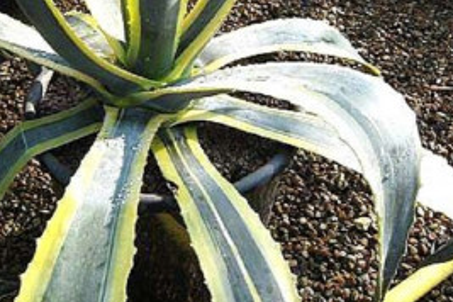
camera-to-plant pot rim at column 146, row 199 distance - 1.84 meters
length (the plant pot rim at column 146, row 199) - 0.37 meters
